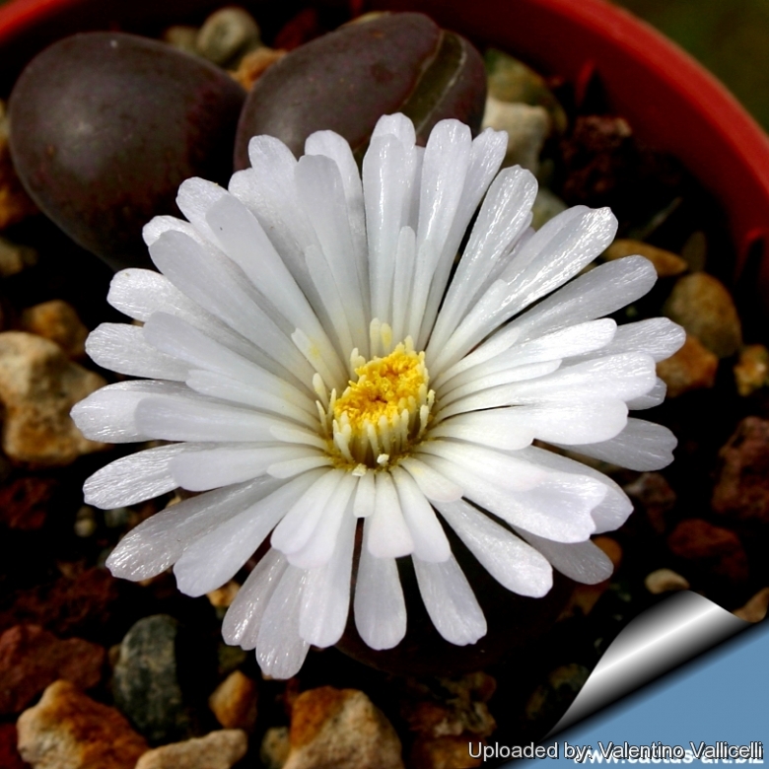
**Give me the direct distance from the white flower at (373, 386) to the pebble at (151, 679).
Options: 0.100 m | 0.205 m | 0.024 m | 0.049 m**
0.024 m

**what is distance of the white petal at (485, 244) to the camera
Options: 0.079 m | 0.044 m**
0.079 m

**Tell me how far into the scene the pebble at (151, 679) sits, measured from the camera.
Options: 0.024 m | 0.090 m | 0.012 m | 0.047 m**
0.090 m

